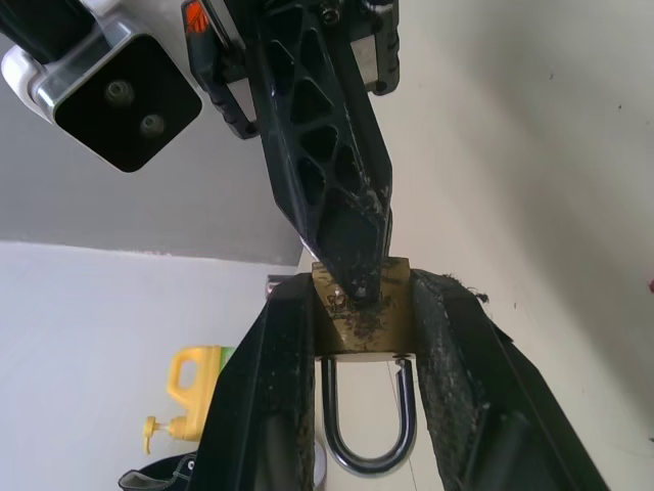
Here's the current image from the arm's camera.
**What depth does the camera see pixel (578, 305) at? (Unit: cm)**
17.2 centimetres

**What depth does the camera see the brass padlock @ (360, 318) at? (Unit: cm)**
8.5 centimetres

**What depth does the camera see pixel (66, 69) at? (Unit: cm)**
11.5 centimetres

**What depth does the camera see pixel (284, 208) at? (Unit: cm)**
8.9 centimetres

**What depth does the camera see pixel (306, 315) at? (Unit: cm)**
7.5 centimetres

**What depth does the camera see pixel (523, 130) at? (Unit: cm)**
21.3 centimetres

